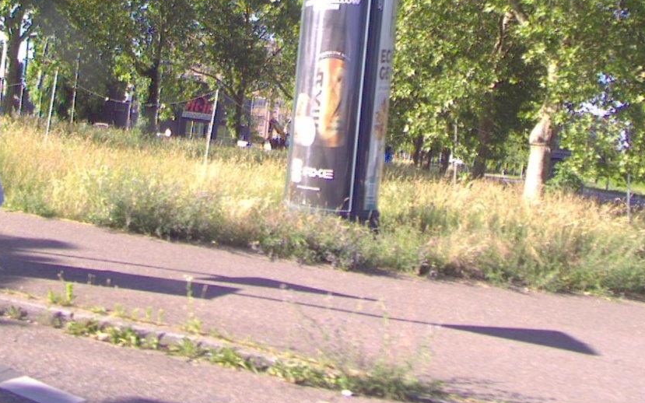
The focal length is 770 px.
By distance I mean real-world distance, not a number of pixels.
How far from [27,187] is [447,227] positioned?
6155 millimetres

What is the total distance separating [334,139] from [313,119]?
1.57 feet

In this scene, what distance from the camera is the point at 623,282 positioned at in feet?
37.8

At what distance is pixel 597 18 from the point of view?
17.0m

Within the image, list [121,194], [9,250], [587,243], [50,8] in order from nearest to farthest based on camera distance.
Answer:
1. [9,250]
2. [121,194]
3. [587,243]
4. [50,8]

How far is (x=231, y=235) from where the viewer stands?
9.84m

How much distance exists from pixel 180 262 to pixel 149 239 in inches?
52.2

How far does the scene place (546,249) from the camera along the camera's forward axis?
39.2ft

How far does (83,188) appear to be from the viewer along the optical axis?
10345 mm

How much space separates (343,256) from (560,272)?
3580 mm

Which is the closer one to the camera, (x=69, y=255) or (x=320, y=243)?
(x=69, y=255)

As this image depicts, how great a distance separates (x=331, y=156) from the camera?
1161cm

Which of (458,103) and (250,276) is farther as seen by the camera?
(458,103)

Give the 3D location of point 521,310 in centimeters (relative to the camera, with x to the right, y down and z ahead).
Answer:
(226, 118, 928)

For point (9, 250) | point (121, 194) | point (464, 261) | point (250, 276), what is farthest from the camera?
point (464, 261)

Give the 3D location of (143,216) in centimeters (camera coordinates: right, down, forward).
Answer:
(-226, 18, 953)

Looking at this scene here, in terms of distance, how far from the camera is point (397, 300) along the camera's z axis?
8.57 meters

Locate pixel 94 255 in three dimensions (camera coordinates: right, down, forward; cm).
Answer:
(-244, 56, 804)

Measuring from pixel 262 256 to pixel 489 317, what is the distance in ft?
9.21

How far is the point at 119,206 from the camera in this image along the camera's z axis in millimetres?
9546

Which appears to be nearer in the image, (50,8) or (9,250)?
(9,250)

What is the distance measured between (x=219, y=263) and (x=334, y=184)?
334 centimetres

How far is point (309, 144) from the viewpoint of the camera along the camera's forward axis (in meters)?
11.8
